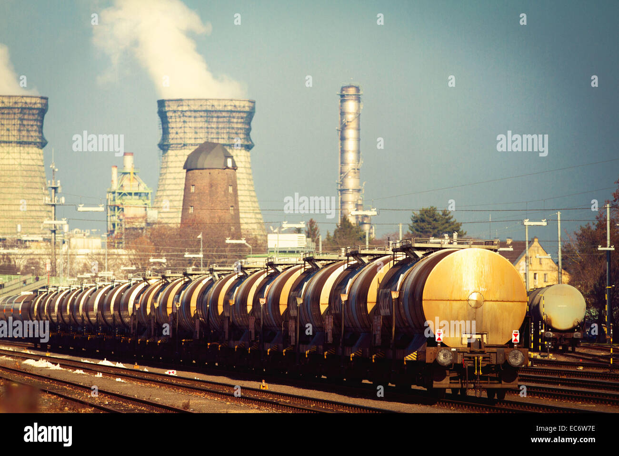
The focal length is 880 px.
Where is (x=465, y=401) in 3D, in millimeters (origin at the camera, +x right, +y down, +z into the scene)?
(4050, 4481, 22688)

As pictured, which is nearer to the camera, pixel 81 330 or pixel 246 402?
pixel 246 402

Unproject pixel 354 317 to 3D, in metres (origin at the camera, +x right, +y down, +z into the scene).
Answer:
(1.32, 2.62, 25.67)

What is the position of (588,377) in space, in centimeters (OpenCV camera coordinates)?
(980, 522, 3077)

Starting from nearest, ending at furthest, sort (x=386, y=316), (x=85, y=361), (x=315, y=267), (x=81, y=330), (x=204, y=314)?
(x=386, y=316) < (x=315, y=267) < (x=204, y=314) < (x=85, y=361) < (x=81, y=330)

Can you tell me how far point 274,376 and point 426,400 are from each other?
39.7ft

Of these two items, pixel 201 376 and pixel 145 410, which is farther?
pixel 201 376

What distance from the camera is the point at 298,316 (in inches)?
1152

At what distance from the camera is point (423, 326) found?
2156 centimetres

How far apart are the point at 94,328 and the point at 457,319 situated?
4109cm

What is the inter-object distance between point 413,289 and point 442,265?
103 centimetres

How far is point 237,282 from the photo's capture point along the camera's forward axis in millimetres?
37000

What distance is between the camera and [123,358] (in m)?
53.3

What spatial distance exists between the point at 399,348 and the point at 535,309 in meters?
17.3

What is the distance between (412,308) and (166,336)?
24304 mm

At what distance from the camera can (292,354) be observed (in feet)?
101

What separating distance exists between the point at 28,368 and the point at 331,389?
21.2m

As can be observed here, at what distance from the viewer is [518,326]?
72.1ft

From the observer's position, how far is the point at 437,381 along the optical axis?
2156 centimetres

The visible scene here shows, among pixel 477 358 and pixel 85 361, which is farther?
pixel 85 361

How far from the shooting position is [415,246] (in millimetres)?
23859

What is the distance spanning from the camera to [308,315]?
1136 inches
